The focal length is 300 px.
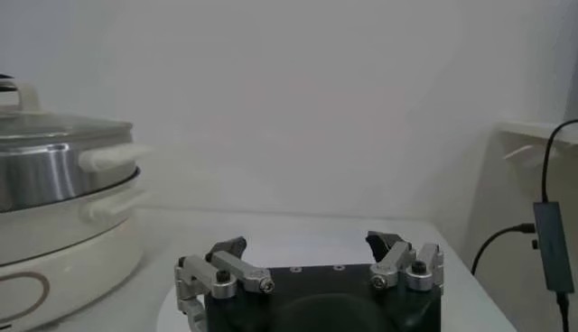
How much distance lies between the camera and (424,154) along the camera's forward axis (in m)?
0.655

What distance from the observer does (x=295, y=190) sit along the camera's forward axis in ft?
2.303

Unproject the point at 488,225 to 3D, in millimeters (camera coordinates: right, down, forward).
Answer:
(455, 124, 682)

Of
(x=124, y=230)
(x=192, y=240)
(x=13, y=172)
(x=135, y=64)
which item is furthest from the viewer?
(x=135, y=64)

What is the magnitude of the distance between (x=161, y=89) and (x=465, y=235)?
2.571 feet

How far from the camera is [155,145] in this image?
70.9 centimetres

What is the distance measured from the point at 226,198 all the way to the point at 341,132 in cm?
31.8

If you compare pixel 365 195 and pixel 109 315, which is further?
pixel 365 195

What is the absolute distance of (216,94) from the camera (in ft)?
2.181

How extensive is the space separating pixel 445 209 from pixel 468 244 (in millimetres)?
109

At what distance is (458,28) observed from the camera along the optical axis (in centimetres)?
58.5

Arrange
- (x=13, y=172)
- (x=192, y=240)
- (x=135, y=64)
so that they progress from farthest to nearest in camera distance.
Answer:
1. (x=135, y=64)
2. (x=192, y=240)
3. (x=13, y=172)

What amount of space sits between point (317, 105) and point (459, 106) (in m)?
0.298

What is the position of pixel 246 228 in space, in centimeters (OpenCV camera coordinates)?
(-9.6, 12.1, 63.1)

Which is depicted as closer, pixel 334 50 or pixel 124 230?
pixel 124 230

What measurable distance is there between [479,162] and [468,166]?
0.93 inches

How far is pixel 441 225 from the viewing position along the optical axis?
69.2cm

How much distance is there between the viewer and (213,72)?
0.653 meters

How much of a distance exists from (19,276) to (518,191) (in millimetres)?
876

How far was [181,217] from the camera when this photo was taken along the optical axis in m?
0.689

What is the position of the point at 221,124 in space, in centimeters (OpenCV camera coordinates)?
(-15.9, -10.8, 68.0)

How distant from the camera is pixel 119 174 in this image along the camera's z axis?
415mm

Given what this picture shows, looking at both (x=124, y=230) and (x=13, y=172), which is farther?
(x=124, y=230)
